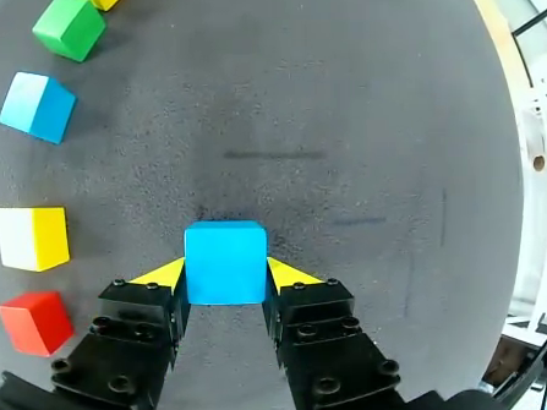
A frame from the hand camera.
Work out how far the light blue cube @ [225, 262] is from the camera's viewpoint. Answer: 9 cm.
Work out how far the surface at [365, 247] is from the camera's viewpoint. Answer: 14 cm.
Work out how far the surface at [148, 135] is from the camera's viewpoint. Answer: 12 cm.
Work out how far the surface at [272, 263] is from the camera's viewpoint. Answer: 10 cm.
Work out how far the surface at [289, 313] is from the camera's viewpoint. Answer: 7 cm.
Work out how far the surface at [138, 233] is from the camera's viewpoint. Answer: 12 cm.
